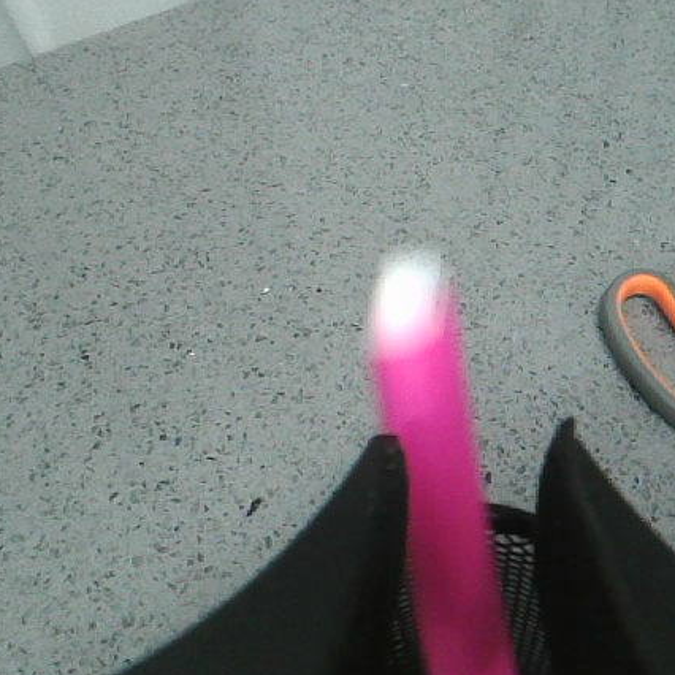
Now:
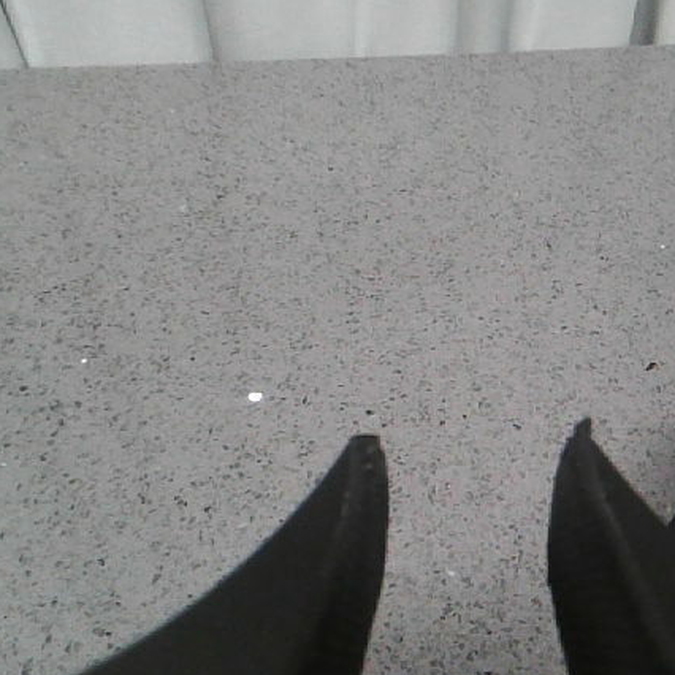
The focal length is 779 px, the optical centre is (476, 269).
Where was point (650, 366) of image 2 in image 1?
[253, 507]
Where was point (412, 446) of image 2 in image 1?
out of view
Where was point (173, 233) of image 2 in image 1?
out of view
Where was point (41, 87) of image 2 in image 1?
out of view
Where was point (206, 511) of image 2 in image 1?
out of view
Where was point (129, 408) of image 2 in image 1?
out of view
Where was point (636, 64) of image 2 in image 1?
[207, 22]
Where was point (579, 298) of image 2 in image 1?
[136, 432]
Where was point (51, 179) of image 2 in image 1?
out of view
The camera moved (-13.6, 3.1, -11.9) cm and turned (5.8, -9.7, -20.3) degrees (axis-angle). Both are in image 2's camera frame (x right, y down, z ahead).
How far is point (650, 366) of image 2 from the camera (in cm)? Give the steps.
Same point in image 1: (253, 507)
Lens distortion: small
With the camera's turn undone = (253, 507) rotated by (-5.8, 9.7, 20.3) degrees = (303, 513)
Shift in x = 303 - 650 = -347 px
Pixels from centre = 303 - 476 = -173 px
Depth = (focal length * move right - pixels from centre * move ahead) / shift = (779 * (-13.6) - (-173) * (-11.9)) / (-347) = (-10594.4 - 2058.7) / (-347) = -12653.1 / (-347) = 36.5 cm
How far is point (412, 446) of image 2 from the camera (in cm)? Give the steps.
Same point in image 1: out of view, so can't triangulate
Estimated depth ~ 32.2 cm
